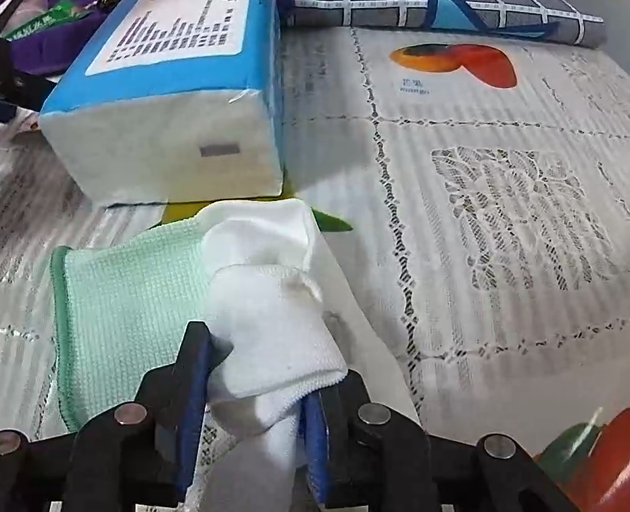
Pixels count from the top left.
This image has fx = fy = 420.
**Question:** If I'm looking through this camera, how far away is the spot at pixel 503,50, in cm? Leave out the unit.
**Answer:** 24.4

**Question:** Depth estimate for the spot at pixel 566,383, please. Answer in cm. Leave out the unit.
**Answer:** 11.7

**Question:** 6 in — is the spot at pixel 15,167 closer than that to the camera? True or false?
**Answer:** False.

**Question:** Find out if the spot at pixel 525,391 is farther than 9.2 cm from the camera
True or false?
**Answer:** True.

